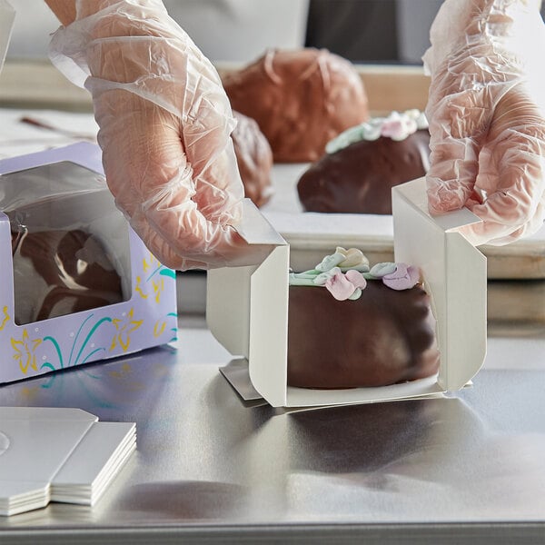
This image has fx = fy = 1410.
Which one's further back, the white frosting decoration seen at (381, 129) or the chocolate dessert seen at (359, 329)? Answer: The white frosting decoration is further away.
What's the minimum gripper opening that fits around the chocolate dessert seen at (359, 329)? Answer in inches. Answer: 3.1in wide.
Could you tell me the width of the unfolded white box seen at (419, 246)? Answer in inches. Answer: About 5.8in, judging by the image.
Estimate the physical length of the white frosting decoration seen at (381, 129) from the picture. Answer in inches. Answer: Probably 3.2in.
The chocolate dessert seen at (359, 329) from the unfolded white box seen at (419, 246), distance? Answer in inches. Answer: They're about 2.7in apart.
